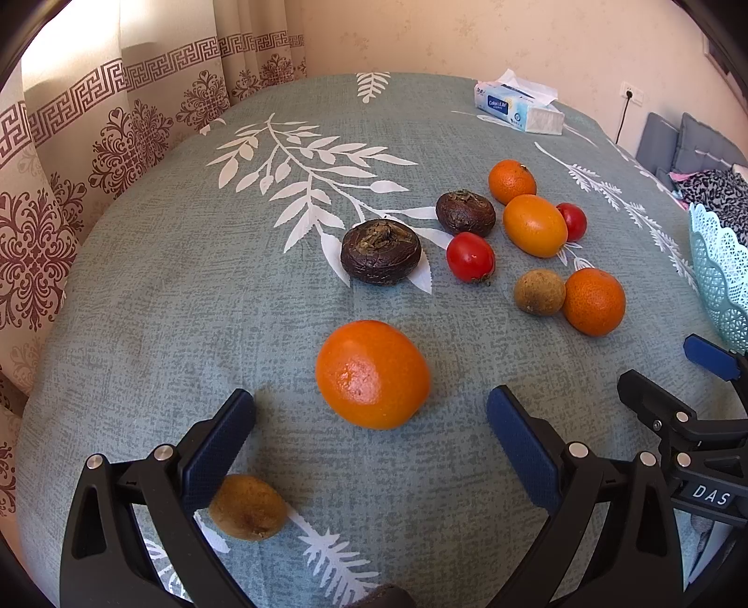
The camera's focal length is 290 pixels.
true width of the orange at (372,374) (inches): 1.5
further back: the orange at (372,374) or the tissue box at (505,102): tissue box
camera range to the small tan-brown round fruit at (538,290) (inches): 4.9
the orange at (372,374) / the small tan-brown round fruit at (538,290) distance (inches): 3.7
